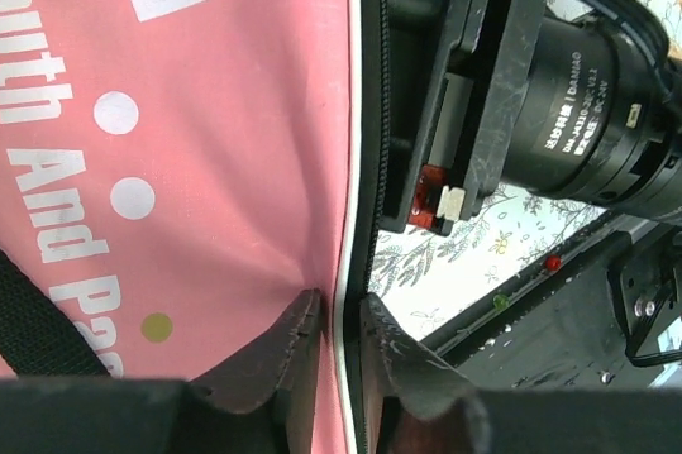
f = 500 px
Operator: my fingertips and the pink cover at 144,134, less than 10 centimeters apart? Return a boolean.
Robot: true
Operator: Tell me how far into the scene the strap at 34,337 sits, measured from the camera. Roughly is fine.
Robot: 14 centimeters
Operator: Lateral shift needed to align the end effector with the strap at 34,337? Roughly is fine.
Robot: 9 centimeters left
